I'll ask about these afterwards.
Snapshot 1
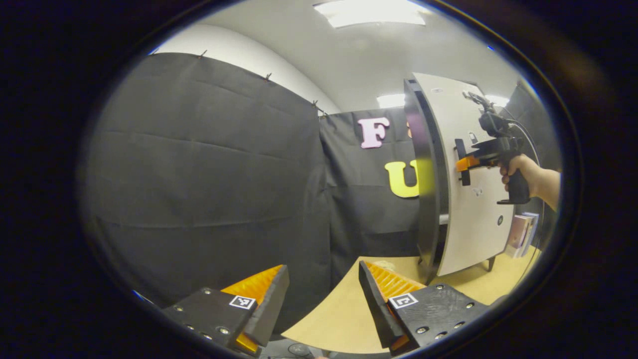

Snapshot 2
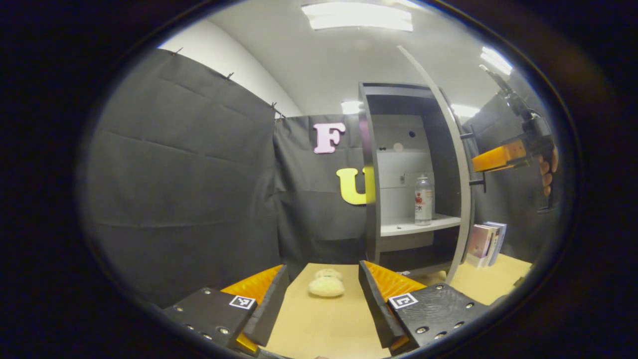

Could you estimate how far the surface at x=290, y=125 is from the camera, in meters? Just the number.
1.442
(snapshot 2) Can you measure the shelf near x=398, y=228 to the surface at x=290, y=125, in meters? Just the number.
1.364
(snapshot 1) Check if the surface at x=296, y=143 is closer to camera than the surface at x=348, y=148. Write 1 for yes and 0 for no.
1
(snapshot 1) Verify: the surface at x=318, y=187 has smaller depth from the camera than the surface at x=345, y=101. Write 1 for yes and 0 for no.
1
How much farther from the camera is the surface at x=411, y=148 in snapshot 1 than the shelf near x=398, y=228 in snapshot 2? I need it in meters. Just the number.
0.648
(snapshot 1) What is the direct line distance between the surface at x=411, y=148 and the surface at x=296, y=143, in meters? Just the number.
0.942
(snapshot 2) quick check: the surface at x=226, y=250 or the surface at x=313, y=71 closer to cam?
surface at x=226, y=250
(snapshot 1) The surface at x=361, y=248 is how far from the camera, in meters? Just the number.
1.045
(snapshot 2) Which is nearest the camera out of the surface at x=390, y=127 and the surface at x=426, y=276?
surface at x=426, y=276
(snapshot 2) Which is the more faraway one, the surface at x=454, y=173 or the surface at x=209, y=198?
surface at x=209, y=198
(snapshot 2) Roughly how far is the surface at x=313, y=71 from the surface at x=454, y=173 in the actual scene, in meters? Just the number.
2.455
